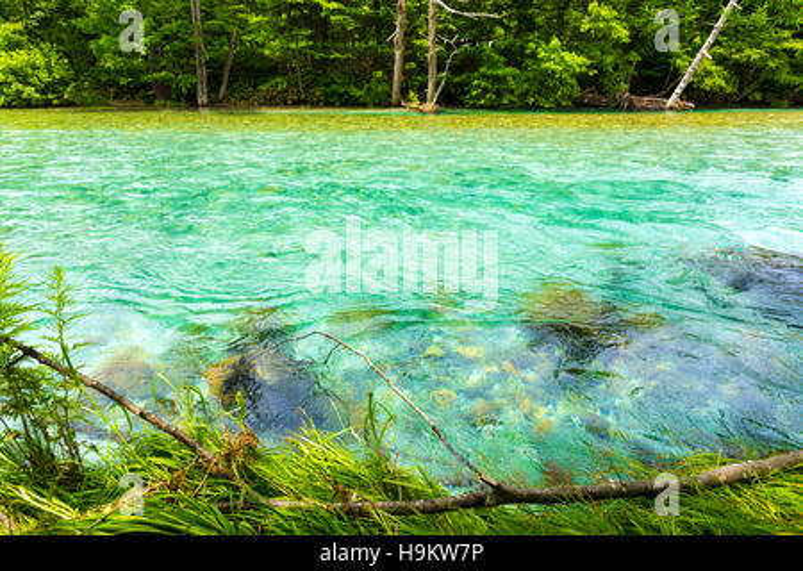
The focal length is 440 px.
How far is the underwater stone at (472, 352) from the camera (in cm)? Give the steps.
Edge pixels: (455, 351), (485, 352)
Real size ≈ 20.4 cm
Size in pixels = sqrt((485 - 455)^2 + (352 - 351)^2) = 30 px
Depth = focal length * real size / size in pixels = 440 * 20.4 / 30 = 299.2 cm
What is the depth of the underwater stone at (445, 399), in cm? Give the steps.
Edge pixels: (431, 397), (456, 397)
Real size ≈ 15.2 cm
Size in pixels = 456 - 431 = 25 px
Depth = focal length * real size / size in pixels = 440 * 15.2 / 25 = 267.5 cm
